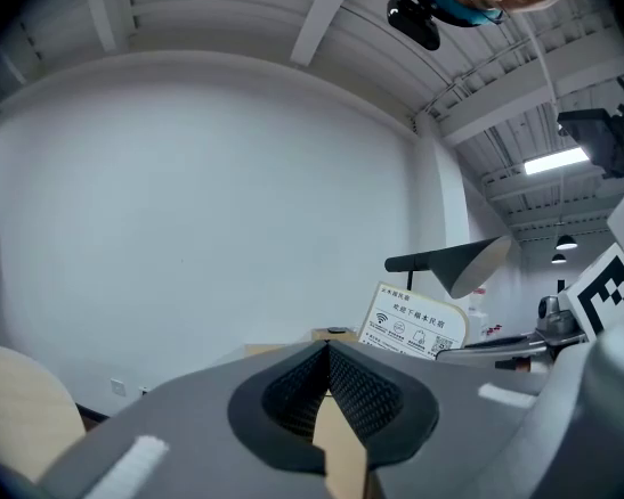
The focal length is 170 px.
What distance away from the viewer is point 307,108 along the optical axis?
1085 millimetres

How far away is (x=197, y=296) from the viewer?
2.467 ft

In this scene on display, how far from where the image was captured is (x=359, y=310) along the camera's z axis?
3.499 ft

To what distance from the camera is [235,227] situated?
85.5 cm

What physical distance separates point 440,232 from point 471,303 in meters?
1.028

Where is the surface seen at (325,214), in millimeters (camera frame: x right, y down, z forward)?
(83, -216, 1049)

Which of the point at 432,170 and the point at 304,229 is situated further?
the point at 432,170

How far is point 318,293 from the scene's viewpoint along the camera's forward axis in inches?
38.58

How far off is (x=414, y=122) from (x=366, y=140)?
0.910 meters

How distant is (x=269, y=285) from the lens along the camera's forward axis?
88.7 cm

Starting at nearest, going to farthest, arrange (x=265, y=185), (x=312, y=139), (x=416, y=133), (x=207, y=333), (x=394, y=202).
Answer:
(x=207, y=333) → (x=265, y=185) → (x=312, y=139) → (x=394, y=202) → (x=416, y=133)

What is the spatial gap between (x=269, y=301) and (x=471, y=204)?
3.222 m

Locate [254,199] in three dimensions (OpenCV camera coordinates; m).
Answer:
(-0.310, -0.271, 0.903)

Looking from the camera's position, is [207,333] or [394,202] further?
[394,202]

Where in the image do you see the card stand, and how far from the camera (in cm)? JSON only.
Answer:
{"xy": [415, 324], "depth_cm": 15.8}

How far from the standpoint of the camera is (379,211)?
1.214m

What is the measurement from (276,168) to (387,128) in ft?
4.050

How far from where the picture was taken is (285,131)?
100.4 centimetres
